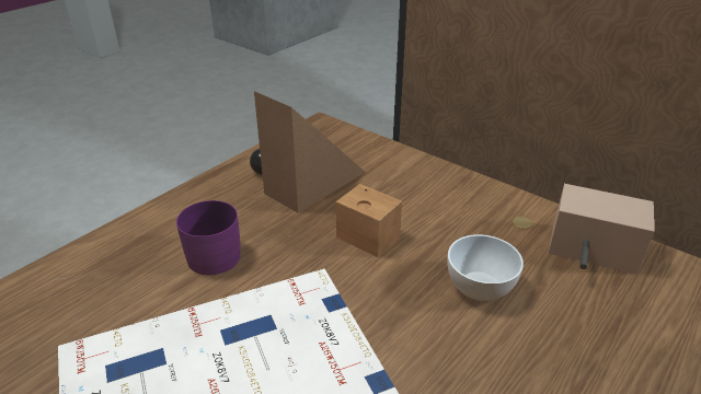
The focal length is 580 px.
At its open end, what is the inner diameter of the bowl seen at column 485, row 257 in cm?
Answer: 7.9 cm.
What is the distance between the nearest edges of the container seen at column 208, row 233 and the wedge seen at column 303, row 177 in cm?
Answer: 9.8 cm.
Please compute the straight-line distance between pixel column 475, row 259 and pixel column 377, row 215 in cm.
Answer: 13.0 cm.
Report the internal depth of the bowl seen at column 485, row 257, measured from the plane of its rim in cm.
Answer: 4.2 cm.
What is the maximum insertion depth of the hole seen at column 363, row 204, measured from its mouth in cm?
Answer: 0.4 cm.
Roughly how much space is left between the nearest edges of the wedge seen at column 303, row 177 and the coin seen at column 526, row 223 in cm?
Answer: 23.1 cm.
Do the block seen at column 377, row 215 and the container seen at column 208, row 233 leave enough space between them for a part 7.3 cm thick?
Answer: Yes.
